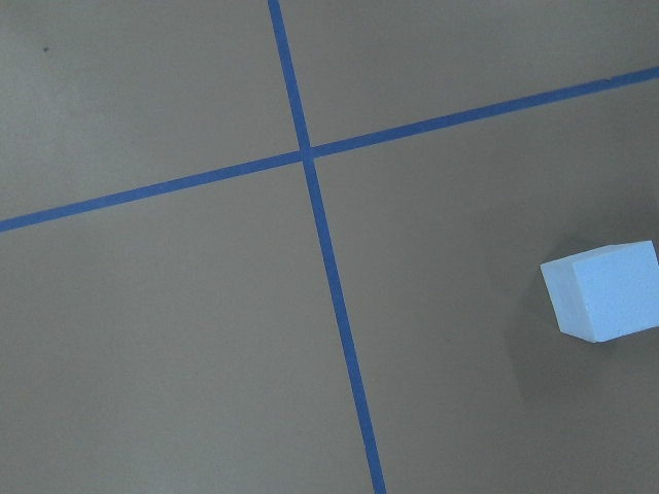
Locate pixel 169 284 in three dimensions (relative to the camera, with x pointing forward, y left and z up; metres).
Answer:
(0.419, 0.140, -0.031)

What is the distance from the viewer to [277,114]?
0.422 m

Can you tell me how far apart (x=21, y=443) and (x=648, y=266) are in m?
0.527

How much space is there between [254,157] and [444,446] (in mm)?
295

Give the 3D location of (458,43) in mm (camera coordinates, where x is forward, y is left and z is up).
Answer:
(416, -112, 179)

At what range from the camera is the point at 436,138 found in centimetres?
41.2

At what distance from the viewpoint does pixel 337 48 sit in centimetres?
42.1

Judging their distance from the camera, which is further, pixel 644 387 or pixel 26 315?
pixel 26 315

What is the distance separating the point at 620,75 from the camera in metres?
0.406

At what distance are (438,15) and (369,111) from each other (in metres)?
0.104

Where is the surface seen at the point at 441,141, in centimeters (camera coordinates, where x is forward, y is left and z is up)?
(41.2, -9.6, 9.3)

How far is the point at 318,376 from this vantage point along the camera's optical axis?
40.8 centimetres

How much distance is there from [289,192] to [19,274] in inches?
10.01

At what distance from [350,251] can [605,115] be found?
0.806ft

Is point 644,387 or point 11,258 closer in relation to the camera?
point 644,387

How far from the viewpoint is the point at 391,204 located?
1.352ft

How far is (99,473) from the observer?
414 millimetres

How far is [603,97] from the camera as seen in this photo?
40.6 cm

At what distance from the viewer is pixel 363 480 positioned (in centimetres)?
40.1

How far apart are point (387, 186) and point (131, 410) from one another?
11.63 inches
